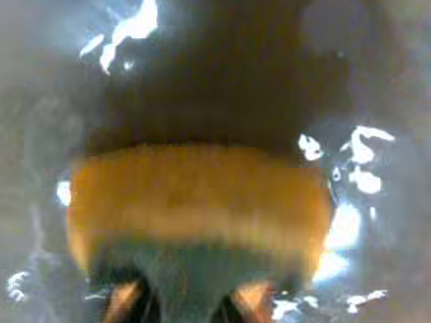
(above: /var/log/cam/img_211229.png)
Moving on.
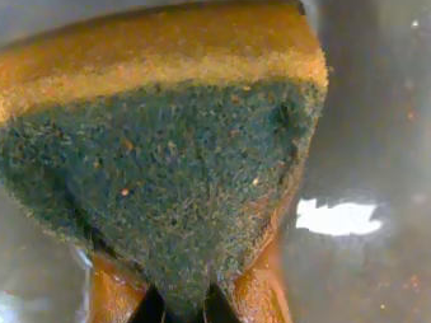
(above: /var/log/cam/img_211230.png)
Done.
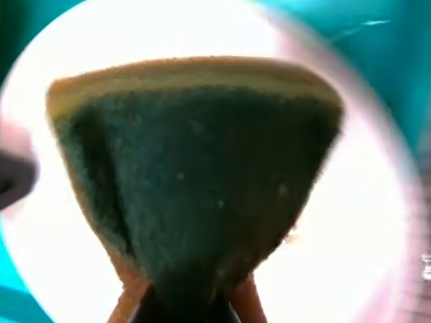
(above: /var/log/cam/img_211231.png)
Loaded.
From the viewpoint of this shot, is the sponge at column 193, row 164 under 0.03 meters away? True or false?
false

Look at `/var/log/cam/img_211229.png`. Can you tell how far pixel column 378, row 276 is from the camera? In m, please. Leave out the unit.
0.109

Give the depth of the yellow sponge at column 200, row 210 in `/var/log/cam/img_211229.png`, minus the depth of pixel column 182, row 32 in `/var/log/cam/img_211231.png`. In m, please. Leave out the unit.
-0.079

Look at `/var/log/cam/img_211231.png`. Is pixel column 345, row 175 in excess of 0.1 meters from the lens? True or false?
true

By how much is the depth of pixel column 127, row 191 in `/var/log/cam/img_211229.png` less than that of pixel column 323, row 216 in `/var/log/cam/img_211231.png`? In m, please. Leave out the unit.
0.086

